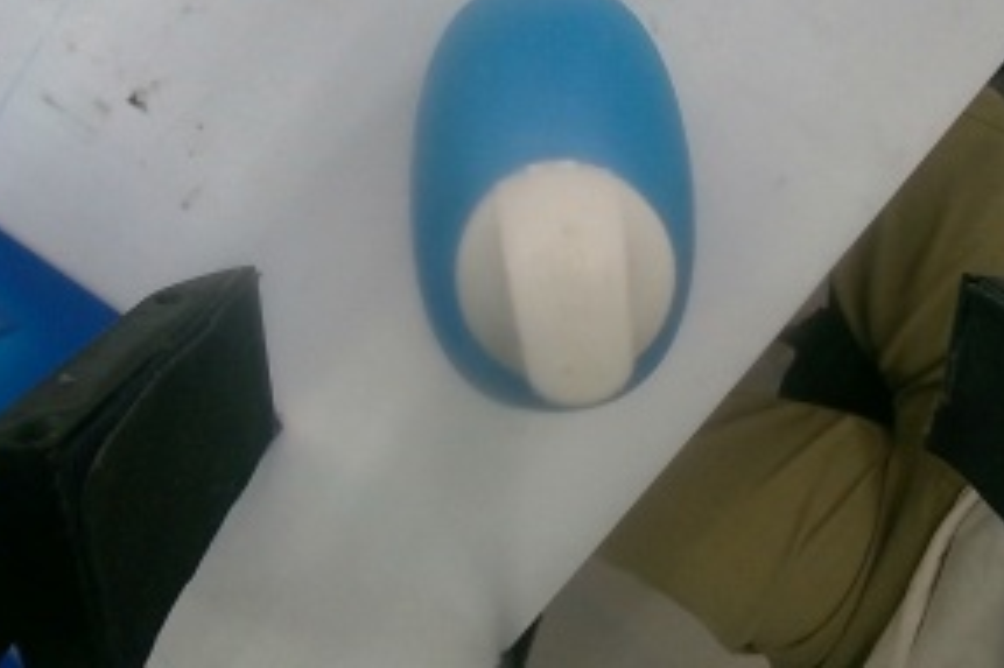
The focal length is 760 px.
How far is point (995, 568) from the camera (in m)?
0.406
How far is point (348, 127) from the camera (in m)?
0.291
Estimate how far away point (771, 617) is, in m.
0.474
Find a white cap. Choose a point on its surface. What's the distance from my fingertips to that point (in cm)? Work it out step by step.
Where the fingertips would meet: at (594, 292), depth ≈ 11.2 cm
White cap: at (564, 253), depth ≈ 10.5 cm
Forward = object depth − fingertip depth = 10.5 − 11.2 = -0.7 cm
Right of the fingertips ≈ -0.5 cm
Down from the fingertips ≈ -0.6 cm
Straight-line distance = √(forward² + right² + down²) = √((-0.7)² + (-0.5)² + (-0.6)²) = 1.0 cm
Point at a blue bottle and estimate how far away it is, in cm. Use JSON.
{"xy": [554, 197], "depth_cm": 10.8}
